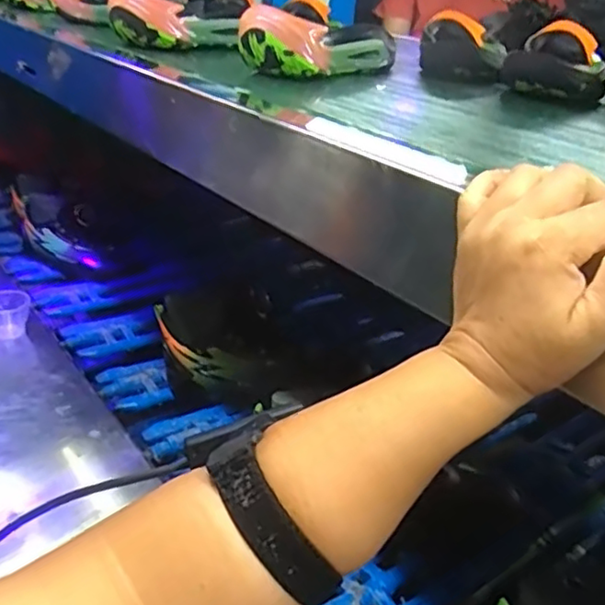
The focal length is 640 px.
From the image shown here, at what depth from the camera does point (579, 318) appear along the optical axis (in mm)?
269

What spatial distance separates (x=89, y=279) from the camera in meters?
1.145

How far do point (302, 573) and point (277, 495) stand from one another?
0.111 feet

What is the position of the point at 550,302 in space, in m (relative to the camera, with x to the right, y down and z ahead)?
(0.105, 0.000, 0.272)

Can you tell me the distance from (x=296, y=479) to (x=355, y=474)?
0.085 ft

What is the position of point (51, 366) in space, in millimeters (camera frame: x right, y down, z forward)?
(-328, 84, 833)

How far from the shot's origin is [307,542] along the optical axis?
0.267 m

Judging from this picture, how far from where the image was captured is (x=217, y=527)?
26.7 centimetres

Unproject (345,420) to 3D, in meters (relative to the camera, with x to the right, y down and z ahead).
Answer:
(0.019, 0.054, 0.289)

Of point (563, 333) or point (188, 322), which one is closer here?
point (563, 333)

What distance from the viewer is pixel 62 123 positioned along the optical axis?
1.455m

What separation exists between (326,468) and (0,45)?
1303 millimetres

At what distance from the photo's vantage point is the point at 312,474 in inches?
10.80

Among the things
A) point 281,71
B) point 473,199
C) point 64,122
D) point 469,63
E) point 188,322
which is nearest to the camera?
point 473,199

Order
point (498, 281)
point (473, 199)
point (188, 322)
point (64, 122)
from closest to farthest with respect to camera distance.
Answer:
point (498, 281)
point (473, 199)
point (188, 322)
point (64, 122)

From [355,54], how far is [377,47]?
44 millimetres

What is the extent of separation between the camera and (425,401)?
0.286m

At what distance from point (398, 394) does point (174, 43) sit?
0.626 metres

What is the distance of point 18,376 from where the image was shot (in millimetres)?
814

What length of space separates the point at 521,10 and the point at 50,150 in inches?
42.96

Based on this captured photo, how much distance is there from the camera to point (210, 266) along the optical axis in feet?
4.078

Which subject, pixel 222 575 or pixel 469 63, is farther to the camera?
pixel 469 63

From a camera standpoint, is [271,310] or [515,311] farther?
[271,310]
